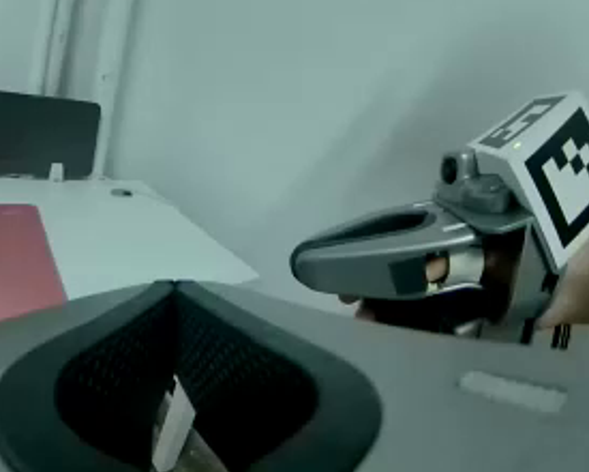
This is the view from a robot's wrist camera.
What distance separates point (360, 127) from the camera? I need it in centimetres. Around 64.6 cm
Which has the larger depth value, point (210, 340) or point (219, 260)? Point (219, 260)
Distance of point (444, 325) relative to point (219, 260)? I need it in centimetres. Around 54.3 cm
